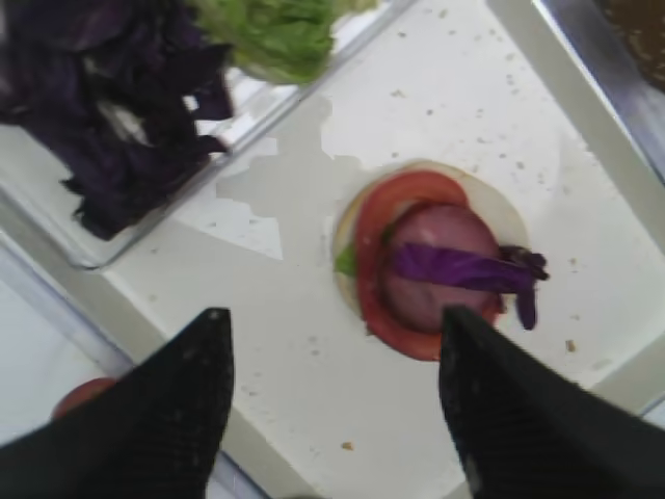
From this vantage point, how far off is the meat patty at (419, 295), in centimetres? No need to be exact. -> 23 cm.
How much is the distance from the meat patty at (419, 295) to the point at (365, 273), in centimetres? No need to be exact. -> 3 cm.
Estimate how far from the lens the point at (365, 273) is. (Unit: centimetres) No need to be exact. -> 24 cm.
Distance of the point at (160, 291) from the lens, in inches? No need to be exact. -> 10 in.
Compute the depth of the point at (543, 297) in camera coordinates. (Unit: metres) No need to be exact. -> 0.28 m.
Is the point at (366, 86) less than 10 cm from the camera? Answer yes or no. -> No.
